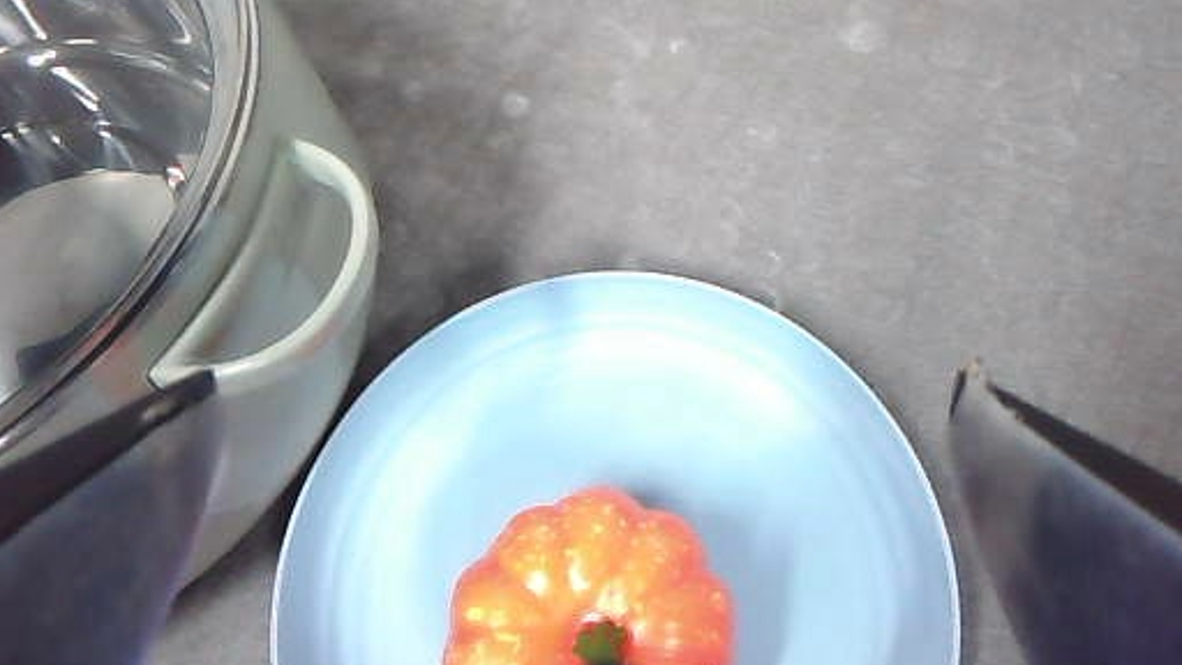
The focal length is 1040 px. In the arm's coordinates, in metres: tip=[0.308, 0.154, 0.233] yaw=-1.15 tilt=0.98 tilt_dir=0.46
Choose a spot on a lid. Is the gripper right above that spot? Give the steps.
Lid: pixel (21, 107)
Spot straight below the gripper: (618, 656)
Error right in the picture ≈ -0.214 m
Error up in the picture ≈ 0.187 m
Picture right, in the arm's axes = (cos(yaw), sin(yaw)) = (cos(-1.15), sin(-1.15)) = (0.408, -0.913)
Picture up, in the arm's axes = (-sin(yaw), cos(yaw)) = (0.913, 0.408)
Move = error right × picture right + error up × picture up = -0.214 × (0.408, -0.913) + 0.187 × (0.913, 0.408) = (0.083, 0.272) m
Target = tip + move = (0.308, 0.154) + (0.083, 0.272) = (0.391, 0.426) m
Distance to move = √(0.083² + 0.272²) = 0.284 m
Lined up (within 0.02 m)? 0.284 ≥ 0.02, so no
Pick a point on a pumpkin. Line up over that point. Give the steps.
Pumpkin: pixel (587, 580)
Spot straight below the gripper: (618, 656)
Error right in the picture ≈ -0.007 m
Error up in the picture ≈ 0.018 m
Picture right, in the arm's axes = (cos(yaw), sin(yaw)) = (cos(-1.15), sin(-1.15)) = (0.408, -0.913)
Picture up, in the arm's axes = (-sin(yaw), cos(yaw)) = (0.913, 0.408)
Move = error right × picture right + error up × picture up = -0.007 × (0.408, -0.913) + 0.018 × (0.913, 0.408) = (0.014, 0.014) m
Target = tip + move = (0.308, 0.154) + (0.014, 0.014) = (0.322, 0.168) m
Distance to move = √(0.014² + 0.014²) = 0.01980 m
Lined up to begin with (within 0.02 m)? 0.01980 < 0.02, so yes
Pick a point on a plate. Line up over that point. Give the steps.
Plate: pixel (596, 386)
Spot straight below the gripper: (618, 656)
Error right in the picture ≈ -0.007 m
Error up in the picture ≈ 0.096 m
Picture right, in the arm's axes = (cos(yaw), sin(yaw)) = (cos(-1.15), sin(-1.15)) = (0.408, -0.913)
Picture up, in the arm's axes = (-sin(yaw), cos(yaw)) = (0.913, 0.408)
Move = error right × picture right + error up × picture up = -0.007 × (0.408, -0.913) + 0.096 × (0.913, 0.408) = (0.085, 0.046) m
Target = tip + move = (0.308, 0.154) + (0.085, 0.046) = (0.393, 0.200) m
Distance to move = √(0.085² + 0.046²) = 0.097 m
Lined up to begin with (within 0.02 m)? 0.097 ≥ 0.02, so no
